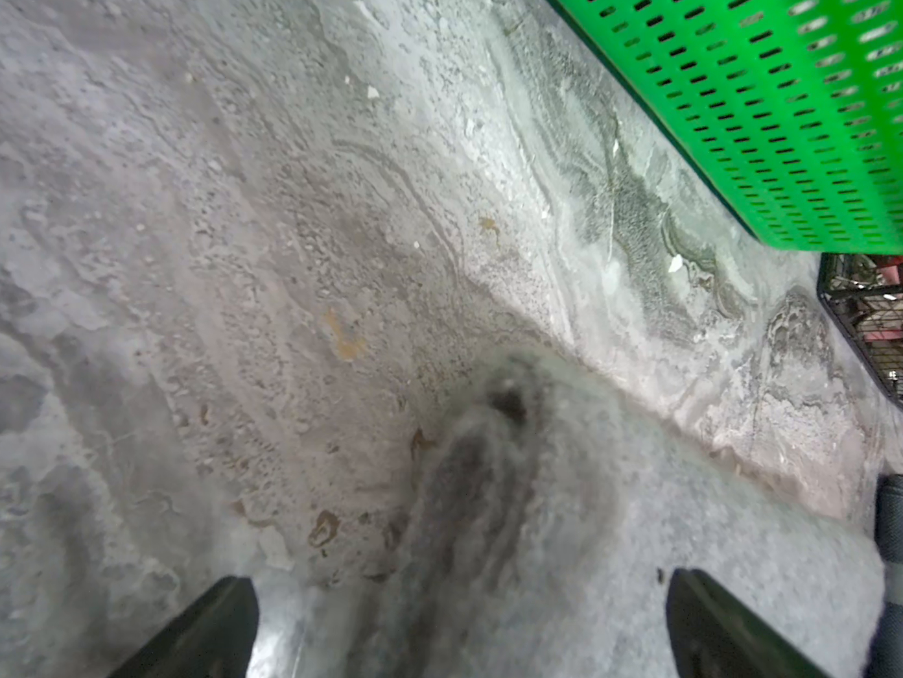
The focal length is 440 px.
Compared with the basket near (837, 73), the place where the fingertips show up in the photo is lower.
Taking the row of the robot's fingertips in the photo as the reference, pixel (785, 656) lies below it.
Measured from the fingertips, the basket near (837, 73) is 7 inches away.
